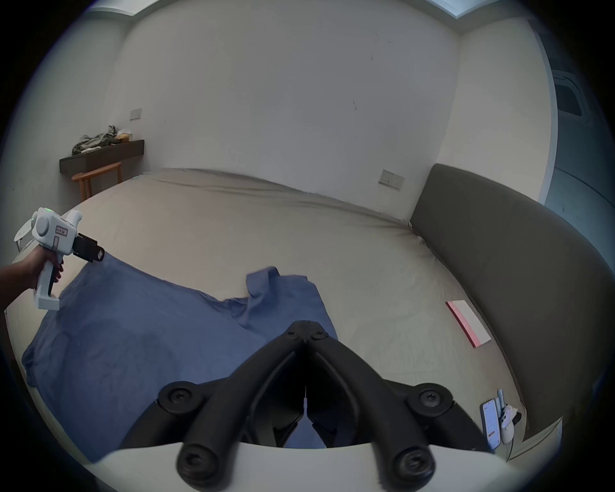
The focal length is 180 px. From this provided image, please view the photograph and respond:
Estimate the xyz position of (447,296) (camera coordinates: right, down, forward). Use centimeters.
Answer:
(54.4, 19.3, 55.4)

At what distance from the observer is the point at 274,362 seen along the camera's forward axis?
0.068 m

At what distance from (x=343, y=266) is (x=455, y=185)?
33.42 inches

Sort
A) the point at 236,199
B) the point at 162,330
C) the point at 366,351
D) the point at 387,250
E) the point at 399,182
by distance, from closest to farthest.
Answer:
1. the point at 162,330
2. the point at 366,351
3. the point at 387,250
4. the point at 236,199
5. the point at 399,182

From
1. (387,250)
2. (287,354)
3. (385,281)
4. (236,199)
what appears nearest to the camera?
(287,354)

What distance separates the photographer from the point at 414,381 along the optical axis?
26.6 cm

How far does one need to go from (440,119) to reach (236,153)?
1.445 m

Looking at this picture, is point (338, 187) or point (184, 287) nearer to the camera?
point (184, 287)

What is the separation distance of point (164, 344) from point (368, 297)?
1.585ft

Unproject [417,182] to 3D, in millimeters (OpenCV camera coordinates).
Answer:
(784, -455, 1097)

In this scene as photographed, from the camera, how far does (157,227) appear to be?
47.4cm

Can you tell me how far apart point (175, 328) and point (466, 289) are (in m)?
1.026

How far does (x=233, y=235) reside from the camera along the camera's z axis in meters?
0.554

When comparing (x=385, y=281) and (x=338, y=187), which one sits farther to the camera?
(x=338, y=187)

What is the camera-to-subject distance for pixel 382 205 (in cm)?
120.3

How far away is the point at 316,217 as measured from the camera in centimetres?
83.7

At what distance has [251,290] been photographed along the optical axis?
0.373 m

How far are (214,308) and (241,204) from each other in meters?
0.556

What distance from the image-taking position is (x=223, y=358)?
0.248 meters

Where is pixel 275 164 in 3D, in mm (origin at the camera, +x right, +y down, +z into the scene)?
(-211, -534, 1098)

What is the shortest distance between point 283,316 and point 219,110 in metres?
1.299

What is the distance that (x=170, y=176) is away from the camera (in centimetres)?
90.8
